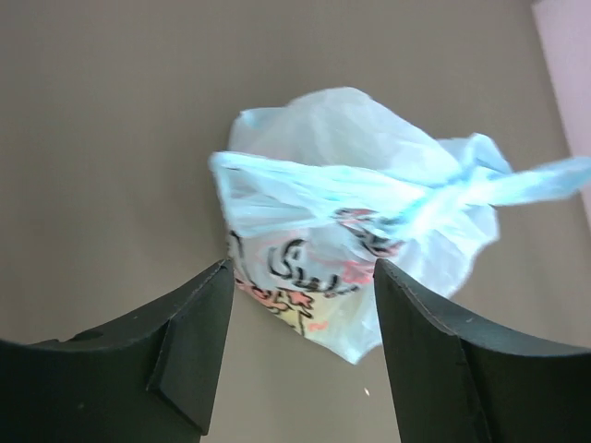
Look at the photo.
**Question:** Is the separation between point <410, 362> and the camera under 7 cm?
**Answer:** No.

